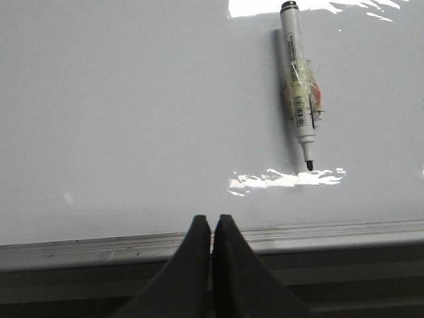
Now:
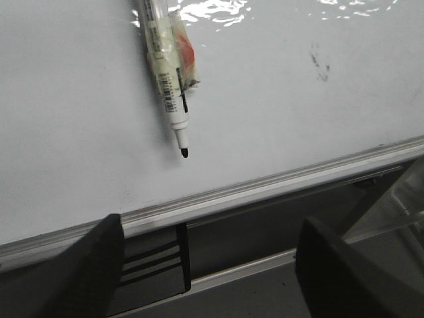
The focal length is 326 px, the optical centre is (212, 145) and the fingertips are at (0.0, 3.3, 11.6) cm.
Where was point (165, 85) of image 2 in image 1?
[298, 105]
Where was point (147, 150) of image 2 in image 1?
[274, 171]
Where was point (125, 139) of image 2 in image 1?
[257, 158]
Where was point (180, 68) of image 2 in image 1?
[311, 95]
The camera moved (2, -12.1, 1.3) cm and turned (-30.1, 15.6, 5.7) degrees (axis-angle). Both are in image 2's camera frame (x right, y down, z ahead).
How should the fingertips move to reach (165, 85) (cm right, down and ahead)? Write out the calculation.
Same point in image 1: (298, 105)
Lens distortion: small
Without the rotation = (298, 105) rotated by (30.1, -15.6, -5.7) degrees = (200, -103)
Parallax in y = -103 - 85 = -188 px
Pixels from centre = -103 - 145 = -248 px
Depth = (focal length * move down - pixels from centre * move ahead) / parallax = (326 * (-12.1) - (-248) * 1.3) / (-188) = (-3944.6 - (-322.4)) / (-188) = -3622.2 / (-188) = 19.3 cm
Right of the camera = (x - centre x) * depth / focal length = (165 - 212) * 19.3 / 326 = -2.8 cm
Down from the camera = (y - centre y) * depth / focal length = (85 - 145) * 19.3 / 326 = -3.6 cm
From the fingertips = (right, down, depth) - fingertips = (-2.8, -3.6, 19.3) - (0.0, 3.3, 11.6) = (-2.8, -6.9, 7.7) cm
Would closing now pinch that exact spot? no
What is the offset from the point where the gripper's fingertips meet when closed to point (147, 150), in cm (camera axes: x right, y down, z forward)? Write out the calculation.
Same point in image 1: (274, 171)
Lens distortion: small
Without the rotation = (274, 171) rotated by (30.1, -15.6, -5.7) degrees = (177, -13)
Parallax in y = -13 - 150 = -163 px
Pixels from centre = -13 - 145 = -158 px
Depth = (focal length * move down - pixels from centre * move ahead) / parallax = (326 * (-12.1) - (-158) * 1.3) / (-163) = (-3944.6 - (-205.4)) / (-163) = -3739.2 / (-163) = 22.9 cm
Right of the camera = (x - centre x) * depth / focal length = (147 - 212) * 22.9 / 326 = -4.6 cm
Down from the camera = (y - centre y) * depth / focal length = (150 - 145) * 22.9 / 326 = 0.4 cm
From the fingertips = (right, down, depth) - fingertips = (-4.6, 0.4, 22.9) - (0.0, 3.3, 11.6) = (-4.6, -2.9, 11.3) cm
Would closing now pinch that exact spot? no
